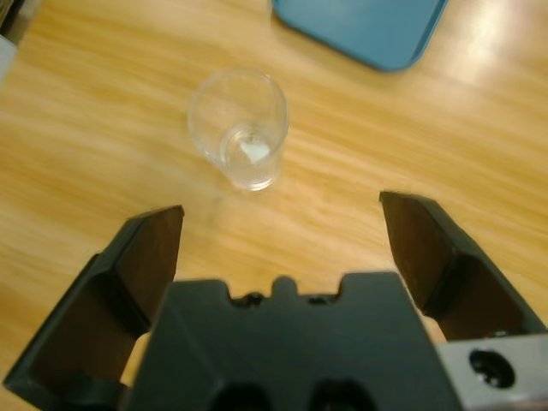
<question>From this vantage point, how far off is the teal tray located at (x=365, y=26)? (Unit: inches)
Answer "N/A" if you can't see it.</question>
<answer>10.5 inches.</answer>
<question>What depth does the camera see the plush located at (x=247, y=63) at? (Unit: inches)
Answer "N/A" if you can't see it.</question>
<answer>N/A</answer>
